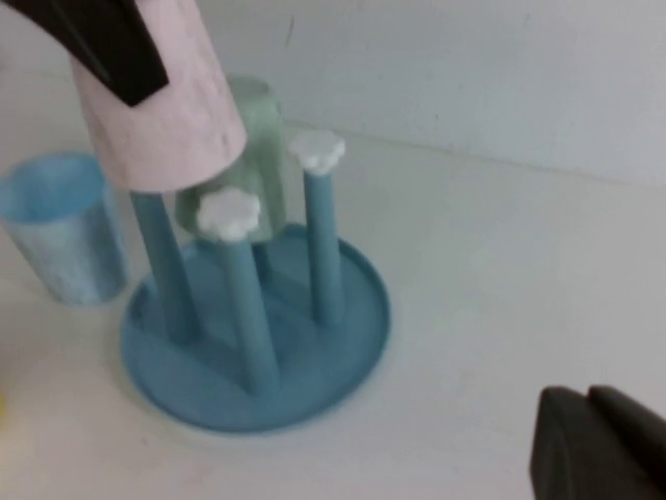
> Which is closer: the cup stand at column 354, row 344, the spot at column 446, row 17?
The cup stand at column 354, row 344
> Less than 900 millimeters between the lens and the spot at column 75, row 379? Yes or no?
Yes
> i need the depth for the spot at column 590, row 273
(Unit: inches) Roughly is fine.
19 inches
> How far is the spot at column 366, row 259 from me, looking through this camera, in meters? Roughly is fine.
0.48 meters
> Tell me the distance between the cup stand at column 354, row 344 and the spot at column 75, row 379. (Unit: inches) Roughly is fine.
7 inches
